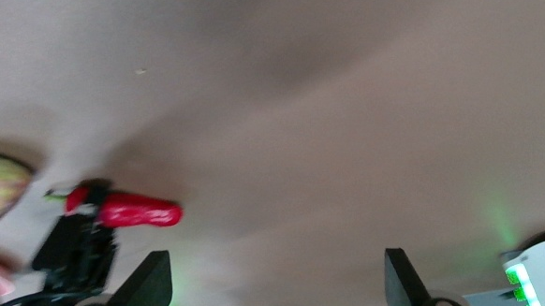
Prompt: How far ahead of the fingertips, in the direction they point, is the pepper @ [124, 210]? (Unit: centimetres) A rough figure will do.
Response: 27 centimetres

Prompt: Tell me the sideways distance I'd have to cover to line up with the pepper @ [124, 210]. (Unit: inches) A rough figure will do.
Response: left by 8 inches

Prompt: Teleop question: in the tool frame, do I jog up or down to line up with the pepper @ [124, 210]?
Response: down

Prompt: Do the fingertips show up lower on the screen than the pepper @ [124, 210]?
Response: yes

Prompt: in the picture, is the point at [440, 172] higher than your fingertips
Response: yes

